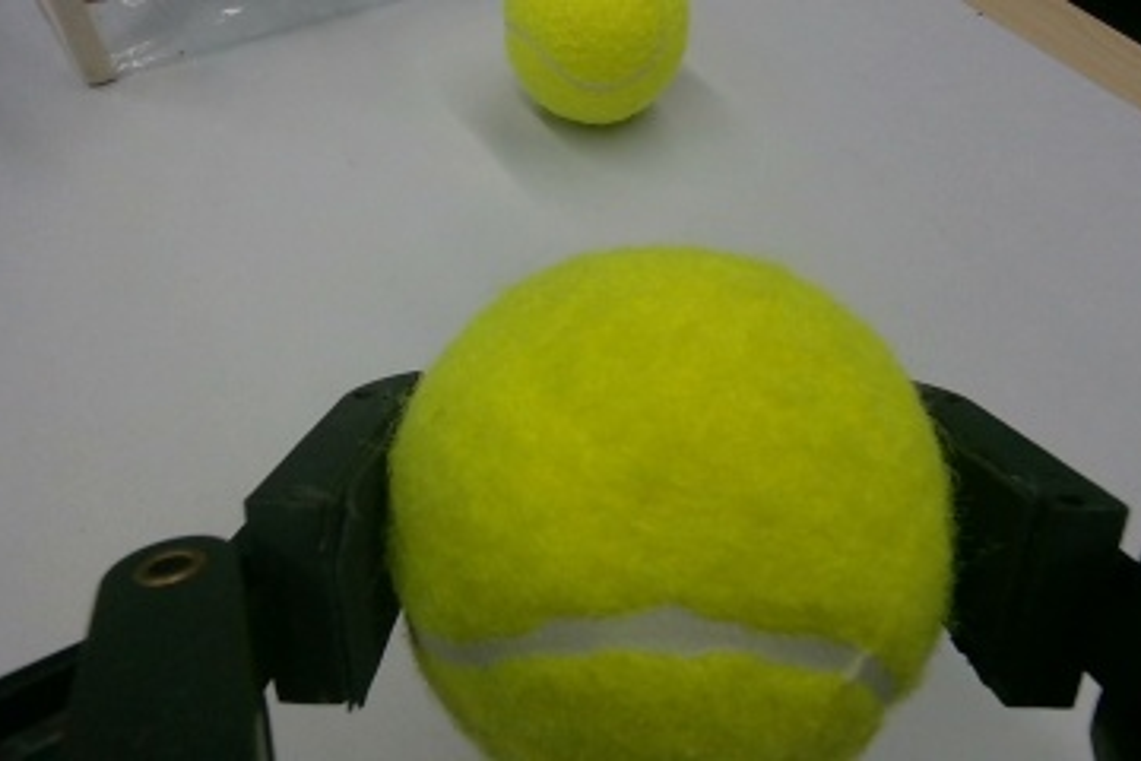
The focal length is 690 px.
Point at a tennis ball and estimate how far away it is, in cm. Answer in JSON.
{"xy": [670, 546], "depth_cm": 6.1}
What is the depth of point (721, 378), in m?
0.065
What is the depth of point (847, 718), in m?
0.062
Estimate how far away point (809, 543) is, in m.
0.061
